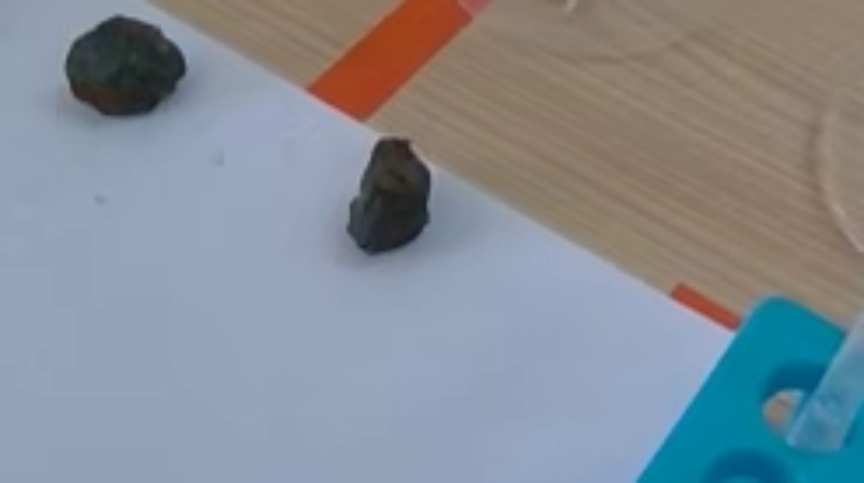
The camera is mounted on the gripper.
In reality, the rough dark grey mineral at (127, 64) is 0.025 m wide.
